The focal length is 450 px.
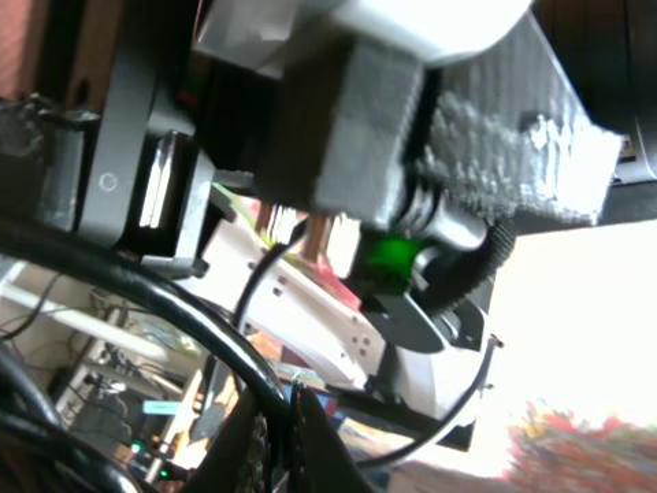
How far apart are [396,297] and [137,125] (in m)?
0.129

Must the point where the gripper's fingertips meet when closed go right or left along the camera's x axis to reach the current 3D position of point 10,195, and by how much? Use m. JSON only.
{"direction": "left", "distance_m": 0.045}

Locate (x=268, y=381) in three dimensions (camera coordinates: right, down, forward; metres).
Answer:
(-0.011, 0.024, 0.080)

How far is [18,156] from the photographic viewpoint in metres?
0.071

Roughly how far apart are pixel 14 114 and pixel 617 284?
1.479m

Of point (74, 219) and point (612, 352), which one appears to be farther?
point (612, 352)

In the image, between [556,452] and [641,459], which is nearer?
[641,459]

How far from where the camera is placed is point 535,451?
1934 millimetres

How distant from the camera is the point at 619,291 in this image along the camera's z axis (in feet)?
4.240

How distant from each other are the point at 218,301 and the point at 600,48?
0.272 metres

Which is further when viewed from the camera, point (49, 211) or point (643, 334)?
point (643, 334)

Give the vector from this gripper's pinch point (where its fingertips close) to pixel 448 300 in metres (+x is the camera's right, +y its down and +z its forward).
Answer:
(0.058, -0.012, 0.092)

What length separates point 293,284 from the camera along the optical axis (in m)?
0.352

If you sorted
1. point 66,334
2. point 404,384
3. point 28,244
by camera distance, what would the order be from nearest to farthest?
point 28,244, point 404,384, point 66,334

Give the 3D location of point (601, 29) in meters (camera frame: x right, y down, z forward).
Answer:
(0.059, -0.047, 0.102)

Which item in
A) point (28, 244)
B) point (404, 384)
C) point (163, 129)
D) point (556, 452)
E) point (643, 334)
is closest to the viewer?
point (28, 244)

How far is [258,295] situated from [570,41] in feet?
0.864

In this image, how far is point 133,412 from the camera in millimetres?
2531

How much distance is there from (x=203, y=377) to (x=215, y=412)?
0.389 metres

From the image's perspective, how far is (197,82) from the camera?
91 mm

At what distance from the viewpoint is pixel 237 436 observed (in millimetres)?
67

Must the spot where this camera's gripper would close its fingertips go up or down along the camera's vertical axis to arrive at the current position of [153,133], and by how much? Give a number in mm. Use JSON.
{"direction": "up", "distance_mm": 57}

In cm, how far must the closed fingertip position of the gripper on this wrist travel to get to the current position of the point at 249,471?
3.5

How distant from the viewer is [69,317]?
4.725 feet

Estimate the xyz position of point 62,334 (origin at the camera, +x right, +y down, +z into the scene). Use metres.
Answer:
(-1.264, 0.420, 1.993)

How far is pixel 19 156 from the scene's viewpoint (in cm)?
7.1
